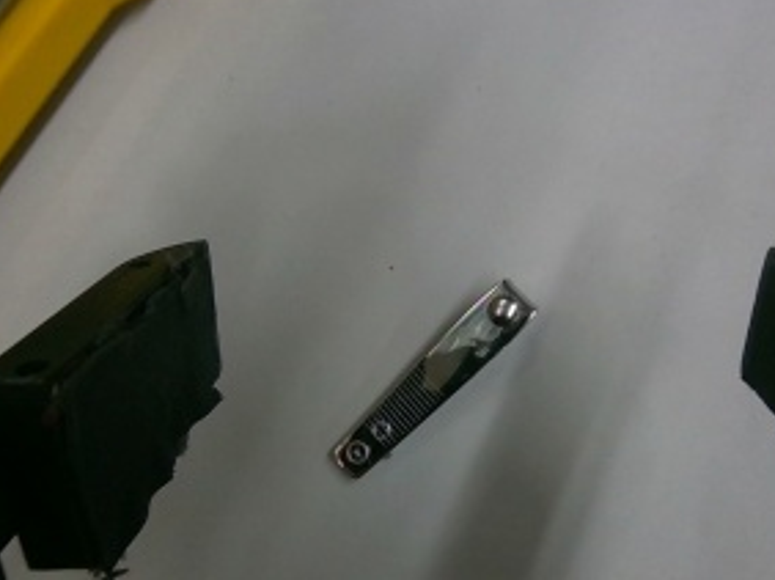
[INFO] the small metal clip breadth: 1.0 cm.
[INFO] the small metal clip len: 5.7 cm.
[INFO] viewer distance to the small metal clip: 14.1 cm.
